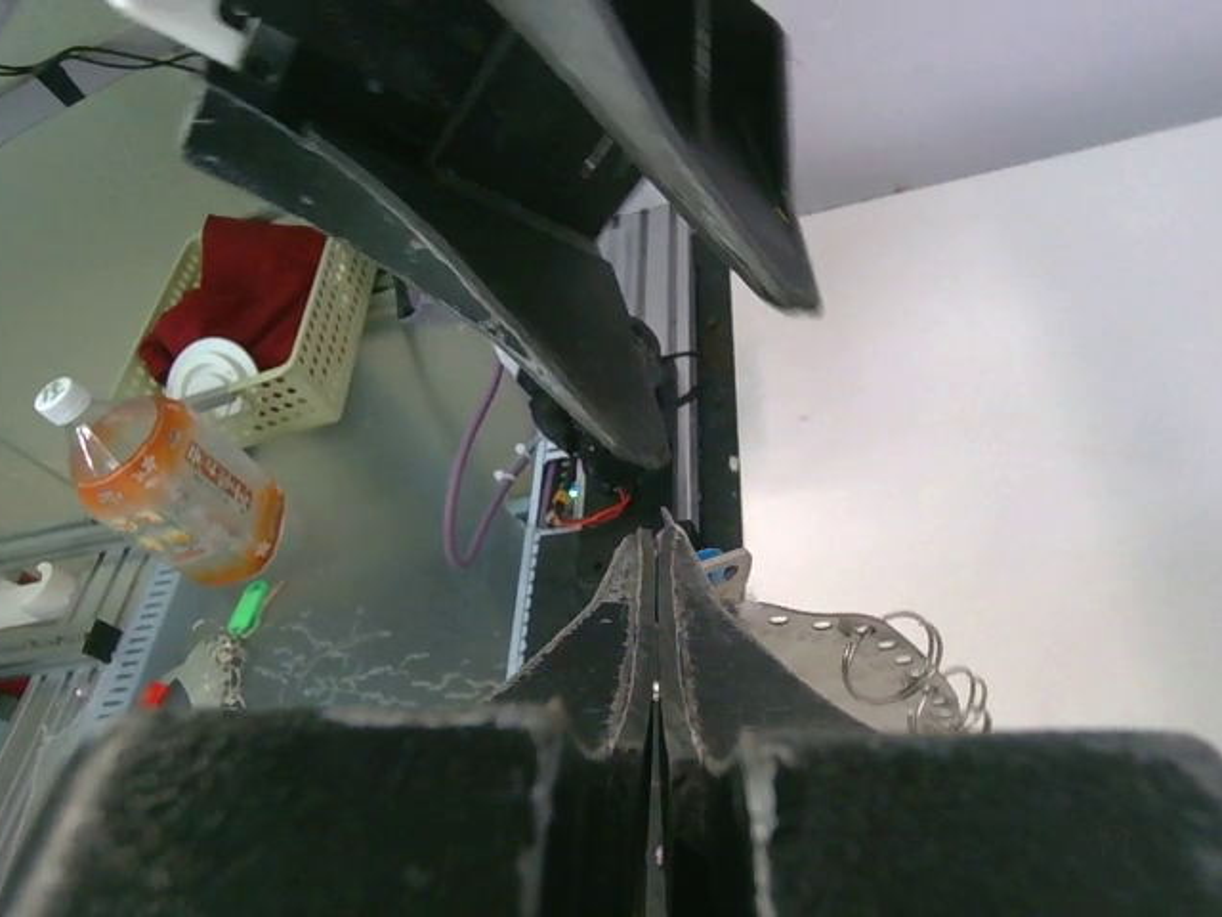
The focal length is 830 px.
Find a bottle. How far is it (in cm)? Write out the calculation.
Position in the image: (167, 478)
Endpoints: (120, 532), (194, 413)
Span in pixels = √((194 − 120)² + (532 − 413)²) = 140 px
Real span ≈ 10.0 cm
Depth = focal length × real span / span in pixels = 830 × 10.0 / 140 = 59.3 cm
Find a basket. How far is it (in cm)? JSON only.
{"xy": [291, 396], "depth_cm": 73.2}
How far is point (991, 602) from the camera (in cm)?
48.7
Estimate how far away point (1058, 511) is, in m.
0.507
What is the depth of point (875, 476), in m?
0.562
